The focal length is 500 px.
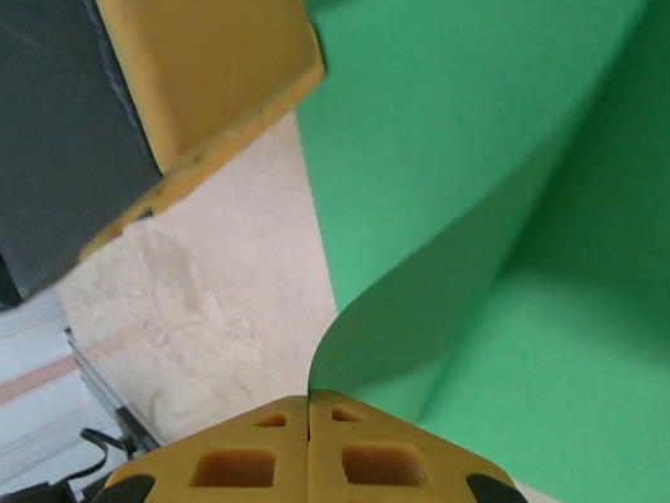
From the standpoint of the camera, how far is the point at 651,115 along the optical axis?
0.253 ft

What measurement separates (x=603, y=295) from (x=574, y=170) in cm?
2.3

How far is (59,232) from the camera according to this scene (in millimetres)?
80

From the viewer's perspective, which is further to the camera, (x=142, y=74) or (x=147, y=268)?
(x=147, y=268)

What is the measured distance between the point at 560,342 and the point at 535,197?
0.099 ft

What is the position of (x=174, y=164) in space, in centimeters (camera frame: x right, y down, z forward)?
(-2.5, -1.4, 7.8)

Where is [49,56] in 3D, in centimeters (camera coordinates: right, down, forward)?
(-4.3, -2.9, 7.3)

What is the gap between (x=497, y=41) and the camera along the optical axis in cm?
9.0

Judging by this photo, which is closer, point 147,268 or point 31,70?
point 31,70

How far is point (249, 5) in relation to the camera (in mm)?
85

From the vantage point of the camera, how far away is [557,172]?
9.1 cm

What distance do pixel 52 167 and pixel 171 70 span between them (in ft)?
0.081

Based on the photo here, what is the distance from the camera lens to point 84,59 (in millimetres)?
73

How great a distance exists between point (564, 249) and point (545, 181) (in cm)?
1.3

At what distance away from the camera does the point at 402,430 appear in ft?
0.251

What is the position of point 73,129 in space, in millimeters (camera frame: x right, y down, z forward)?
(-41, -19, 76)

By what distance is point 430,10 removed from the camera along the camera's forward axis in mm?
98

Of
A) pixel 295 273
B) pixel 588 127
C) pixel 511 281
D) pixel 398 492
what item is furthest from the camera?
pixel 295 273

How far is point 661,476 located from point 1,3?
0.139 meters

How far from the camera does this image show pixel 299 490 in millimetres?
61

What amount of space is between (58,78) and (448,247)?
8.0 cm

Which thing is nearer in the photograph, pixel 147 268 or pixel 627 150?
pixel 627 150

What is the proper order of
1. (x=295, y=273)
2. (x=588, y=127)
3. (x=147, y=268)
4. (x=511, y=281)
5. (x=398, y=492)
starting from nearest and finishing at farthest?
(x=398, y=492)
(x=588, y=127)
(x=511, y=281)
(x=295, y=273)
(x=147, y=268)
